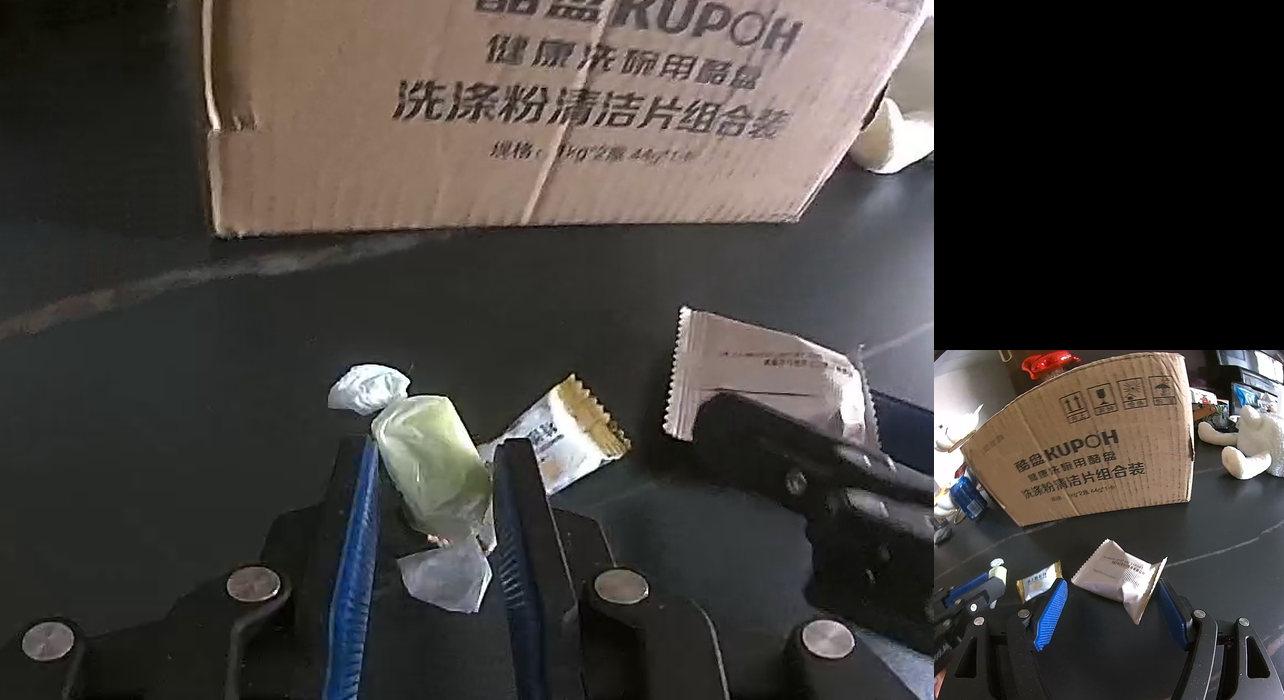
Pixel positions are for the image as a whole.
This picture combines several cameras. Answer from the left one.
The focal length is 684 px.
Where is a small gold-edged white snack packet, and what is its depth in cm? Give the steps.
Location: (566, 436)
Edges: (526, 410), (581, 477)
Span in pixels = √((581 - 526)² + (477 - 410)²) = 87 px
Actual span ≈ 2.2 cm
Depth = focal length × actual span / span in pixels = 684 × 2.2 / 87 = 17.3 cm
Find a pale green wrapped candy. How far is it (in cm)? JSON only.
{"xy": [429, 465], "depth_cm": 12.2}
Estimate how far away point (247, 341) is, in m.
0.18
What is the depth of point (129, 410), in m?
0.16
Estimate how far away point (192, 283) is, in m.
0.19
